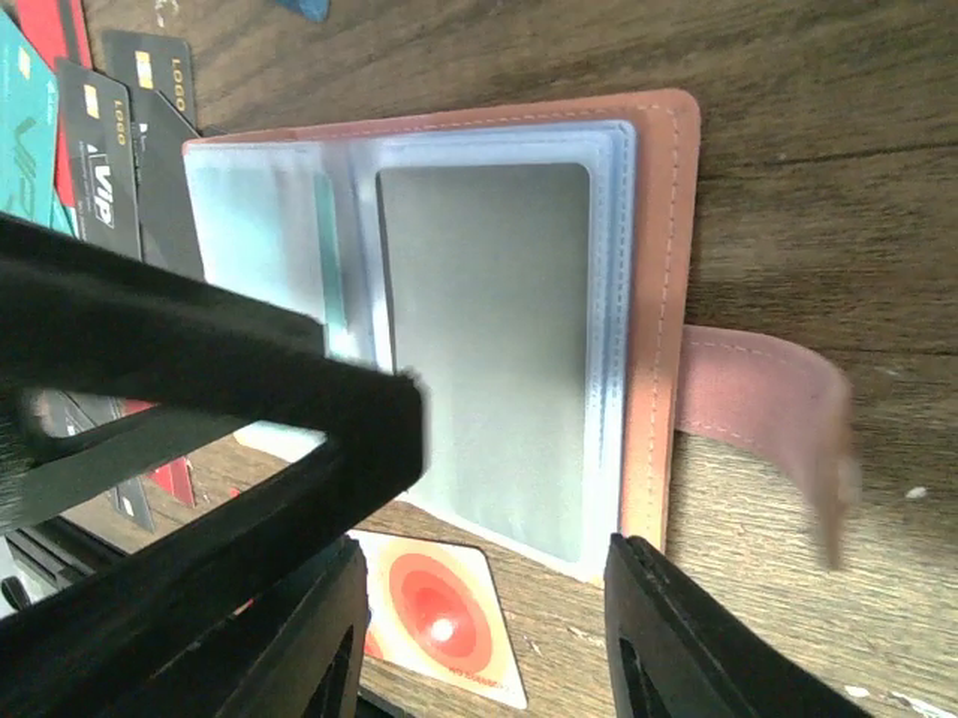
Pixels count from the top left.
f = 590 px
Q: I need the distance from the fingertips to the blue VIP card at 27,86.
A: The Euclidean distance from the gripper fingertips to the blue VIP card at 27,86 is 28.8 centimeters.
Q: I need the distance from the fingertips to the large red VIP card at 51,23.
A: The Euclidean distance from the gripper fingertips to the large red VIP card at 51,23 is 26.2 centimeters.
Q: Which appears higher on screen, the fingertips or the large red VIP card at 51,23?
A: The large red VIP card at 51,23 is higher in the frame.
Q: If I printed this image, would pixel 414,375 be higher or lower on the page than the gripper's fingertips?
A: In the image, pixel 414,375 appears higher than the gripper's fingertips.
